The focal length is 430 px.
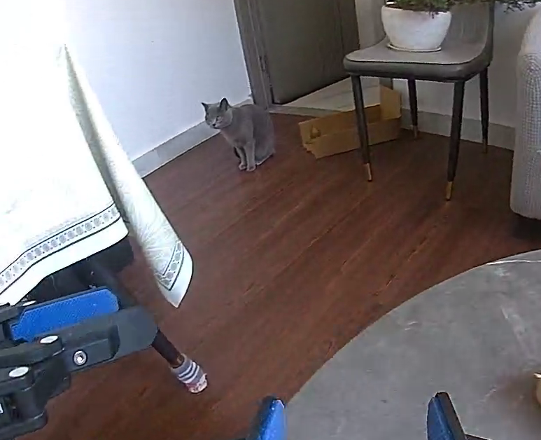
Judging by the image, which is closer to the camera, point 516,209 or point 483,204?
point 516,209

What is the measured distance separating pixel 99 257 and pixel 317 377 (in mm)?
579

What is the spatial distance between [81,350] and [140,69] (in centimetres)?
196.2

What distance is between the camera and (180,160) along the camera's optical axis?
6.723 feet

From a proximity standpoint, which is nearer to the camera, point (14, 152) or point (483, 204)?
point (14, 152)

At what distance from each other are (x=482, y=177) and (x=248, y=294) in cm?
87.5

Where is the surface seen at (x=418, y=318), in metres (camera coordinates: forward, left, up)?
(0.233, -0.085, -0.056)

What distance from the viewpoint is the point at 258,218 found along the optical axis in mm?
1403

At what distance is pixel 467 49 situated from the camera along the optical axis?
1.184 meters

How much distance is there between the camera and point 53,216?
0.523 m

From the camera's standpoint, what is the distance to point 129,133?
1937 mm

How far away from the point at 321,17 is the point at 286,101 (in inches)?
22.91

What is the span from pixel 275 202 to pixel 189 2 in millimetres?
1205

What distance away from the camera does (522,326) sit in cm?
20.7

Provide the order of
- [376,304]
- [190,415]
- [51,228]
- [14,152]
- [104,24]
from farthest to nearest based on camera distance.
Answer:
1. [104,24]
2. [376,304]
3. [190,415]
4. [51,228]
5. [14,152]

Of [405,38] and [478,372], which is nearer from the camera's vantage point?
[478,372]

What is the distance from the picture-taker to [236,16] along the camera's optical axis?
2.123 metres

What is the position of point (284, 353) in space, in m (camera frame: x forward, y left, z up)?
(0.900, -0.026, -0.287)

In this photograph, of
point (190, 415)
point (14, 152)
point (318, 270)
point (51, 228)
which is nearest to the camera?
point (14, 152)

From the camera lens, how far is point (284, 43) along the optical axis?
2.325 metres

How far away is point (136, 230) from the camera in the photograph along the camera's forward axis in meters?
0.600

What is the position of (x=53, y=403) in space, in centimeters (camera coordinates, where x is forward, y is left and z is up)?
(93.0, 57.9, -42.8)

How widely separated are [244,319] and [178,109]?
4.546ft
